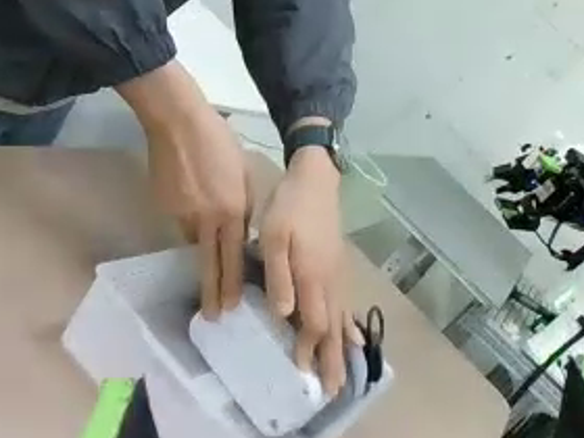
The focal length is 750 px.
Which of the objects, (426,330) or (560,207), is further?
(426,330)

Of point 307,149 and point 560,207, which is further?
point 560,207

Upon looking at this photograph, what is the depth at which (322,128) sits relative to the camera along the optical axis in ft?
2.321

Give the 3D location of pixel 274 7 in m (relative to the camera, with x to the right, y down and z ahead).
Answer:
(-0.020, -0.222, 0.769)

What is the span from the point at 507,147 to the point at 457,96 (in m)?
0.378

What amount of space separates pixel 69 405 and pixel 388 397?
18.16 inches

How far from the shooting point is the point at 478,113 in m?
3.816

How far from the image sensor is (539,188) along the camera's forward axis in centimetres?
104.6

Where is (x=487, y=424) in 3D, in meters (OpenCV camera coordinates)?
(0.276, 0.295, 1.022)

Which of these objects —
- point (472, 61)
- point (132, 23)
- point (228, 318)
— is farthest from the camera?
point (472, 61)

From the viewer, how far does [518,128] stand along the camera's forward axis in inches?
146.70

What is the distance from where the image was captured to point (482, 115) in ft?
12.472

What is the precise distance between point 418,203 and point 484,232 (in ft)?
1.372

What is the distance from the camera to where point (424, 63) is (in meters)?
3.931

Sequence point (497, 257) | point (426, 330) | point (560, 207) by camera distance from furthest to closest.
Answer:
point (497, 257), point (426, 330), point (560, 207)

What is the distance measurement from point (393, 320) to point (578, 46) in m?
2.958

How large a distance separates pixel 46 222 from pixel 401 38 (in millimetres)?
3537

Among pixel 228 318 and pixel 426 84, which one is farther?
pixel 426 84

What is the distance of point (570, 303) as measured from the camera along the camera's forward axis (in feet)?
6.897

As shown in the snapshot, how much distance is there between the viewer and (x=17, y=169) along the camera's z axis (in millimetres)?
712

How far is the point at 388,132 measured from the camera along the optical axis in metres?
4.048

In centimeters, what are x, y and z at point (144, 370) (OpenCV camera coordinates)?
(-10.7, 11.0, 53.0)

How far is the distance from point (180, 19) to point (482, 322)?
119.2 cm
